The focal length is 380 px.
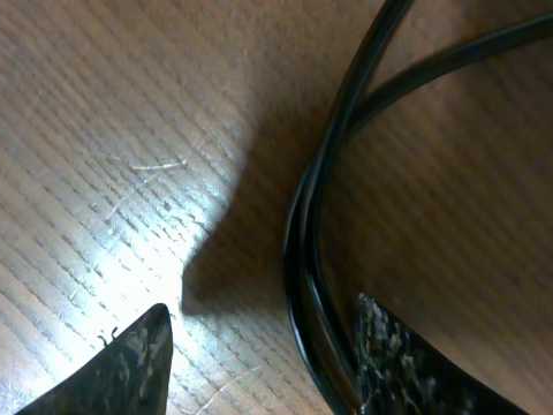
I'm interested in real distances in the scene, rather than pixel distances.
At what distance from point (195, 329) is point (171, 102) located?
0.063m

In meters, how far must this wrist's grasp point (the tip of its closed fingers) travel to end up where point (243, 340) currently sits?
0.012

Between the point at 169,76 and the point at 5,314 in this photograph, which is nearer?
the point at 169,76

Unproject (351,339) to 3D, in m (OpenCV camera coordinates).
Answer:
(0.016, 0.029, 0.083)

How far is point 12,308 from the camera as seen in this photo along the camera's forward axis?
109 millimetres

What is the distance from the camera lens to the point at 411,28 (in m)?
0.081

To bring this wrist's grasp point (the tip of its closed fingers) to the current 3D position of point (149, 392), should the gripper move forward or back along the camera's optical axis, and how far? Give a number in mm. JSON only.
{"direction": "back", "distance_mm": 17}

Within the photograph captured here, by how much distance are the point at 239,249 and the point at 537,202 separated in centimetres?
7.2

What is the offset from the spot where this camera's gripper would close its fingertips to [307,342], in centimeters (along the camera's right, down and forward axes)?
(1.4, 0.2, 0.7)

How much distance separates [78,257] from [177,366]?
0.141 feet

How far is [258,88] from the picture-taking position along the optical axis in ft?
0.285

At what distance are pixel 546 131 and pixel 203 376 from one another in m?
0.108

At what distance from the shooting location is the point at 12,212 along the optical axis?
0.329ft

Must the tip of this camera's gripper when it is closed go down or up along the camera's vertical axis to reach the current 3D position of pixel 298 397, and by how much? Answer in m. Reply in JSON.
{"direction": "down", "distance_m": 0.021}

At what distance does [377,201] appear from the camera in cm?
9.2

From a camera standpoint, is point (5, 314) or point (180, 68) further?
point (5, 314)

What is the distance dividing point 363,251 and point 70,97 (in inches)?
3.27

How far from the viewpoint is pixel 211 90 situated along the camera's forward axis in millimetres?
88

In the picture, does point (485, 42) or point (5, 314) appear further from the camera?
point (5, 314)

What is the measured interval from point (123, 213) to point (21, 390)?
76mm

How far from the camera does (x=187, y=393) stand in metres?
0.112

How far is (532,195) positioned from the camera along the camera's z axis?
0.089 m

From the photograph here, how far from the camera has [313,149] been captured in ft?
0.294

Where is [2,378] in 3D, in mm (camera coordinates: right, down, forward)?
(-90, 56, 117)

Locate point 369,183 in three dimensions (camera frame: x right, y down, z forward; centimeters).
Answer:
(2.2, -0.6, 9.1)
